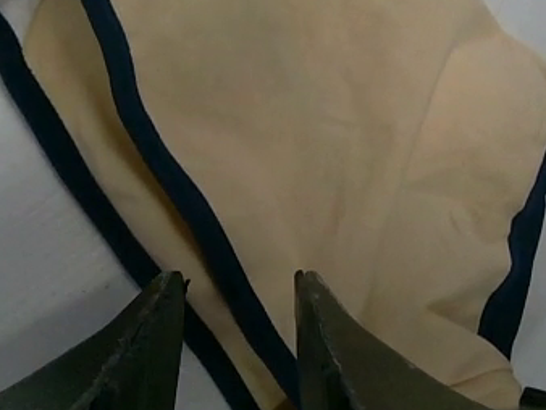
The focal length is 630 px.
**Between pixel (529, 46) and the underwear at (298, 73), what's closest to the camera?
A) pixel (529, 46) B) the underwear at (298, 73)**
B

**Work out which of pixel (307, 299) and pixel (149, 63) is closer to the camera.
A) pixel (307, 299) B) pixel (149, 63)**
A

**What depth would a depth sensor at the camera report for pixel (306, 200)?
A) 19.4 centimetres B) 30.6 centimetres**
A

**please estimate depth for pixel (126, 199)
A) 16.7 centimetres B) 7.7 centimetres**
A

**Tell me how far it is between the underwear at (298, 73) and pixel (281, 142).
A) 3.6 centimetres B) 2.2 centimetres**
B

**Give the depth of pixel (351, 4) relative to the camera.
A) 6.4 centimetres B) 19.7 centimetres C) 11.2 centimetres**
B

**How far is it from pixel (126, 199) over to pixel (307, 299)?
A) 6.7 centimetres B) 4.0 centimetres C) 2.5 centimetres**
A

